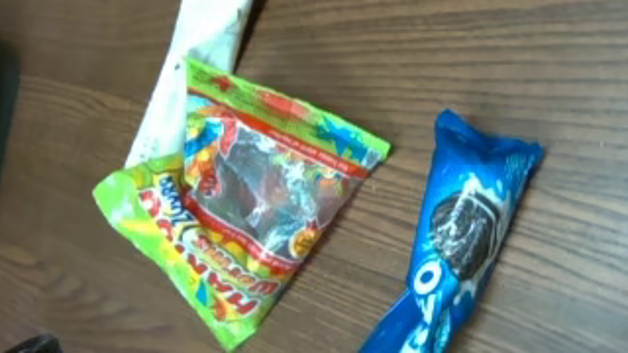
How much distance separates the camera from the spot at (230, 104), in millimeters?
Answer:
403 millimeters
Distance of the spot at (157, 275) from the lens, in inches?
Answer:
20.3 inches
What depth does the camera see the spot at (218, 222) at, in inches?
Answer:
16.2 inches
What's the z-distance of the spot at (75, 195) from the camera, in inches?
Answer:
23.2 inches
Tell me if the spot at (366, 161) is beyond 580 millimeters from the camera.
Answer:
No
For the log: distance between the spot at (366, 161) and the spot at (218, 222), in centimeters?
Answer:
10.1 centimeters
